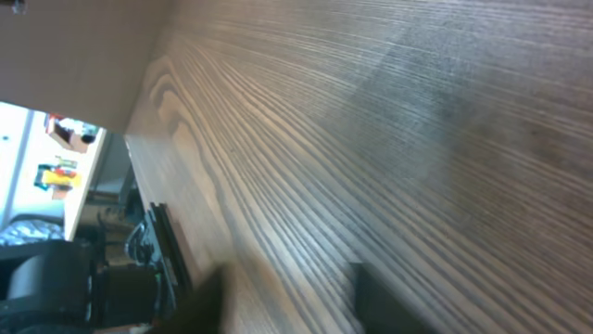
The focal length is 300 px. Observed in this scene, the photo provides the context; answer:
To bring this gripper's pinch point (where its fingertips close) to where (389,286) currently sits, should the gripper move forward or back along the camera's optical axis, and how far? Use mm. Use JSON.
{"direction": "forward", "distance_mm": 76}

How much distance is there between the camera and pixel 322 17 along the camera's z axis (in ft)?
0.853

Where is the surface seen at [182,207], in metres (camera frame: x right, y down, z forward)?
(-0.150, 0.055, 0.404)

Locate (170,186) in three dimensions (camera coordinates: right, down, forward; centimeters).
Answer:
(-18.7, 3.1, 45.3)

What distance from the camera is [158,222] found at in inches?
16.36

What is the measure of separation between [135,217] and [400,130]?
2219 mm

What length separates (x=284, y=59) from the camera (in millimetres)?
291

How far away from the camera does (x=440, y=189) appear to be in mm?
160

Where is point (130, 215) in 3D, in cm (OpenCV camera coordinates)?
(-113.4, 34.2, 207.3)

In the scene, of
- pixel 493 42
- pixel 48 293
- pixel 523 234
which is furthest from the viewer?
pixel 48 293

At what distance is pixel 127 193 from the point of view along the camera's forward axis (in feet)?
6.891

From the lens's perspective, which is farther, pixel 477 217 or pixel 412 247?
pixel 412 247

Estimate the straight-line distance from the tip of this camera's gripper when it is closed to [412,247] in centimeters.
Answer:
9.7

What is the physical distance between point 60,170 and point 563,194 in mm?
2313

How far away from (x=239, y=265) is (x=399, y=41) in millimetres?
230

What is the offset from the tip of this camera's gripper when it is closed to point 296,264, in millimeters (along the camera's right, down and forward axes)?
(3, 39, 132)

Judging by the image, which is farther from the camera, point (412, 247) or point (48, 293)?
point (48, 293)

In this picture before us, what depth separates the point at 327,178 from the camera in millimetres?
221

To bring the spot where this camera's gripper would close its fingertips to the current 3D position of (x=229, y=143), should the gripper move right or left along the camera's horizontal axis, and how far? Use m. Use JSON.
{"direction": "left", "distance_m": 0.072}

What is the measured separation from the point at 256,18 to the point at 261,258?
0.269 metres

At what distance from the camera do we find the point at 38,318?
236 mm

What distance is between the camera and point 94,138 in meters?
1.685

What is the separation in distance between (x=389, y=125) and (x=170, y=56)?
0.523 meters

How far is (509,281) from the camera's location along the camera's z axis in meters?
0.131

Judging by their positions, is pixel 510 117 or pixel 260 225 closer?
pixel 510 117

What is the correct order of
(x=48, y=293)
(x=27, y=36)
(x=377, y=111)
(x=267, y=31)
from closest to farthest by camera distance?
(x=377, y=111)
(x=48, y=293)
(x=267, y=31)
(x=27, y=36)

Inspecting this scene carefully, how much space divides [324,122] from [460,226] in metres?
0.122
